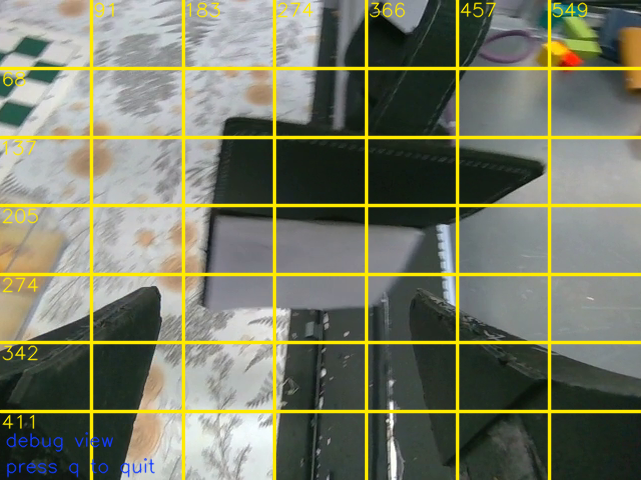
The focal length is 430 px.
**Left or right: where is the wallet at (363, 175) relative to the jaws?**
Right.

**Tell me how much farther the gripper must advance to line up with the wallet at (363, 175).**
0.026 m.

